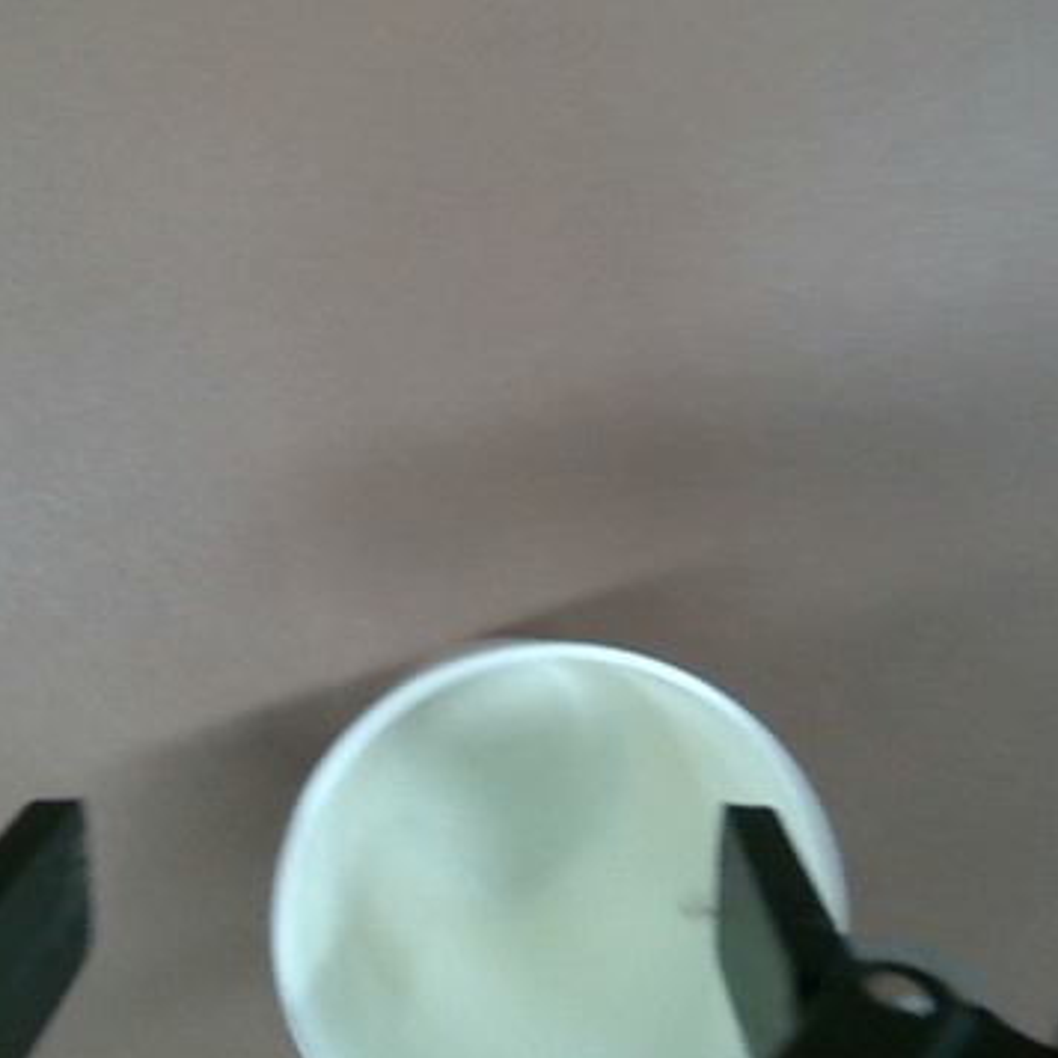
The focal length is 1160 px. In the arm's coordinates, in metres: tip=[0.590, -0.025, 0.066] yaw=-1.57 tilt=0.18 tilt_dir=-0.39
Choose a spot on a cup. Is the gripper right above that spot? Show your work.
Cup: at (494, 893)
Where the gripper would land: (399, 781)
Offset right in the image ≈ 0.019 m
Offset up in the image ≈ -0.022 m
Image right, in the arm's axes = (cos(yaw), sin(yaw)) = (cos(-1.57), sin(-1.57)) = (0.001, -1.000)
Image up, in the arm's axes = (-sin(yaw), cos(yaw)) = (1.000, 0.001)
Move = offset right * image right + offset up * image up = 0.019 * (0.001, -1.000) + (-0.022) * (1.000, 0.001) = (-0.022, -0.019) m
New position = tip + move = (0.590, -0.025) + (-0.022, -0.019) = (0.568, -0.044) m
Distance to move = sqrt((-0.022)^2 + (-0.019)^2) = 0.029 m
Lined up (within 0.02 m)? 0.029 >= 0.02, so no
